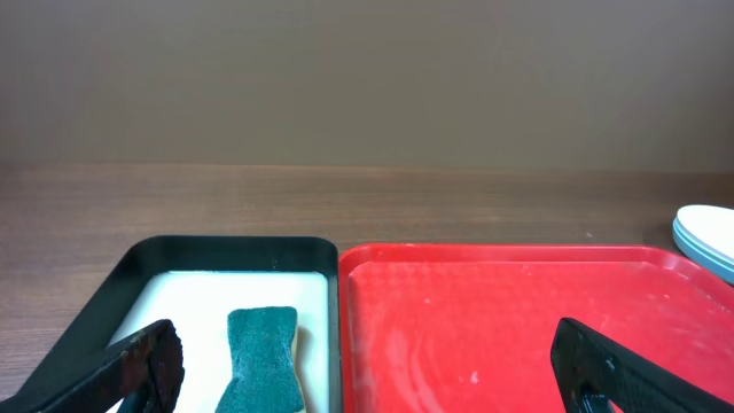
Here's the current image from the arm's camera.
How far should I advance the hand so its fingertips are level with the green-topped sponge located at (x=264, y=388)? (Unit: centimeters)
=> roughly 9.0 cm
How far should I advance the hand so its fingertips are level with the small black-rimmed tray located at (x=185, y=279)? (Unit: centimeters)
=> roughly 21.5 cm
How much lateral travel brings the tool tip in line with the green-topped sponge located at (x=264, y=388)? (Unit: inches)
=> left by 2.6 in
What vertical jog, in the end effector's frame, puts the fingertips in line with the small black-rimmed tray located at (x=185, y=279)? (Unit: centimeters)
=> down by 14.4 cm
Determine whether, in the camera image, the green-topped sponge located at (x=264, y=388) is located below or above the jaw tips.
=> below
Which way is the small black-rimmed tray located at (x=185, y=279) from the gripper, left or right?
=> left
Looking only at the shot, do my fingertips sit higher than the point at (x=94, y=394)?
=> yes
